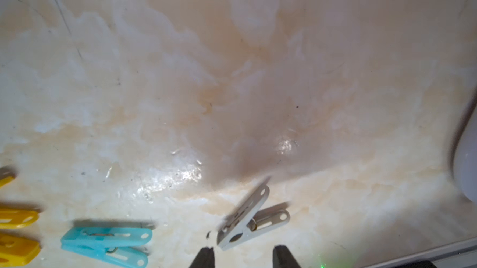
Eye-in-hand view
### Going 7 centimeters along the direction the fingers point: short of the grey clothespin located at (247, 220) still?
No

